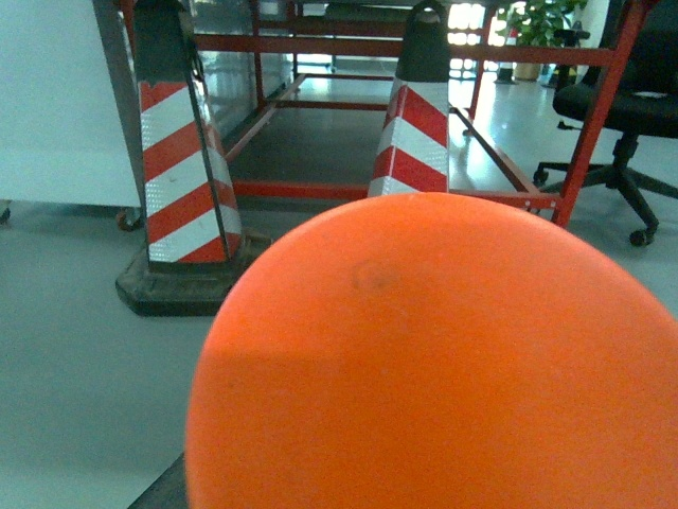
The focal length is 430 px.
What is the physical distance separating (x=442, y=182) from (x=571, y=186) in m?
0.570

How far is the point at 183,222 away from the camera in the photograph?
0.984 m

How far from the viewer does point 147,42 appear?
832 millimetres

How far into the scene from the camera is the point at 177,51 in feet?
2.762

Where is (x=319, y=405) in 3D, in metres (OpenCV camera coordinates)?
(-0.004, 0.022, 0.067)

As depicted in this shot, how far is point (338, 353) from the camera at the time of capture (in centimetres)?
7.0

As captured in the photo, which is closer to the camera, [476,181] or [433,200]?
[433,200]

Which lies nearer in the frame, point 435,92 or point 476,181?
point 435,92

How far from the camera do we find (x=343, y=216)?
0.092 m

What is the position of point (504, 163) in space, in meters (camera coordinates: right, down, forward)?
(0.613, -0.390, 1.651)

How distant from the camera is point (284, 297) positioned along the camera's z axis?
0.078m

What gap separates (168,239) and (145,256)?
0.502ft

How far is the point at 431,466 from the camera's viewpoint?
0.061 meters

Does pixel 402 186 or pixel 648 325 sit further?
pixel 402 186

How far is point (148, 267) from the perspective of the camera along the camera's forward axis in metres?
1.028

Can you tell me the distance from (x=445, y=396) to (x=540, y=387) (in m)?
0.015

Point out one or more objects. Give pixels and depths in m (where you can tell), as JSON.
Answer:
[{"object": "white panel", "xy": [52, 106]}, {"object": "capacitor", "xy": [445, 362], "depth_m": 0.068}]

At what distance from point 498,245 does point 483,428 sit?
0.034m
